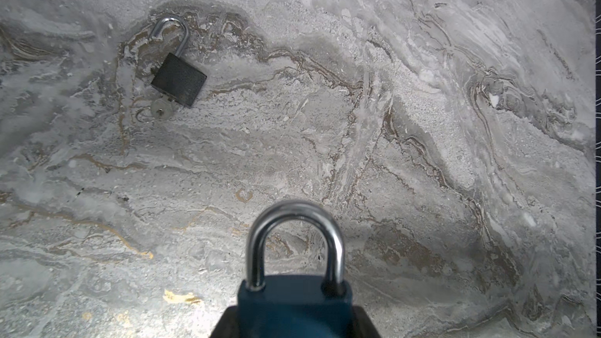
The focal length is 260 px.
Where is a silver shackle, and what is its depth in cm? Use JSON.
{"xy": [288, 210], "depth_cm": 8.1}
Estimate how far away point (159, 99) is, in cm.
20.7
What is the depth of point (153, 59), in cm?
20.8
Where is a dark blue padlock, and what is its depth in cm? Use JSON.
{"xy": [293, 310], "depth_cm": 8.0}
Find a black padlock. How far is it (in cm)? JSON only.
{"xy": [180, 80], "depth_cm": 20.3}
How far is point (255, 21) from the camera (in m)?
0.24
